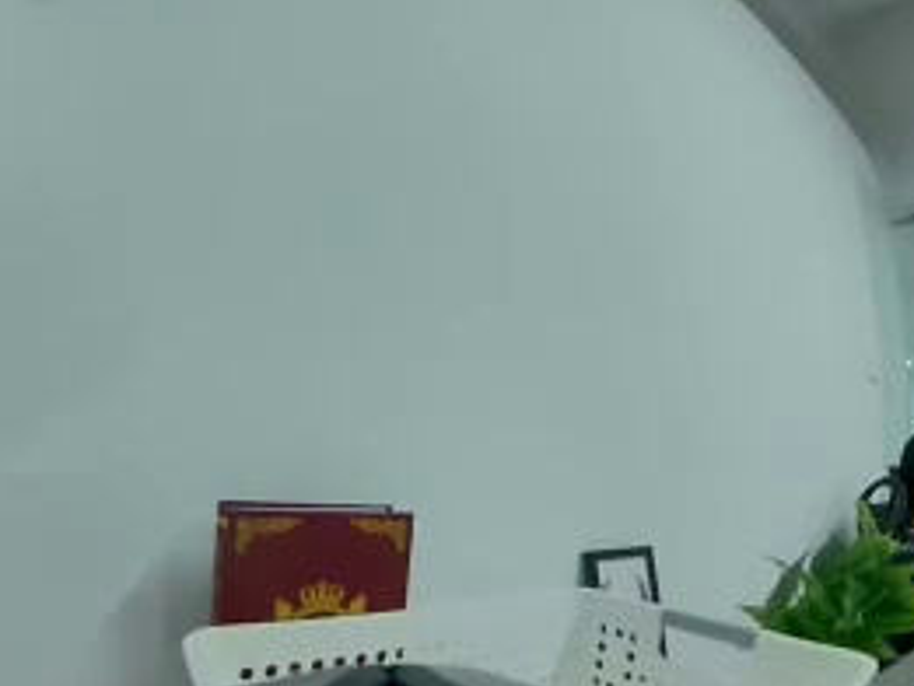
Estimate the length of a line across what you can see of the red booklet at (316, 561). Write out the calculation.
Real span ≈ 16.9 cm
Edges: (218, 561), (407, 561)
Span in the image = 407 − 218 = 189 px
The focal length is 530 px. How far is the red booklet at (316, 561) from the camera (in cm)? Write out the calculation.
Distance from the camera = focal length × real span ÷ span in the image = 530 × 16.9 ÷ 189 = 47.4 cm
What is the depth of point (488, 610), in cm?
39.8
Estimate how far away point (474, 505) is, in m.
0.653
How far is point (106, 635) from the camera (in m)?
0.463
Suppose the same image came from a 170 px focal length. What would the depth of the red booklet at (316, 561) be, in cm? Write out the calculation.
Distance from the camera = focal length × real span ÷ span in the image = 170 × 16.9 ÷ 189 = 15.2 cm
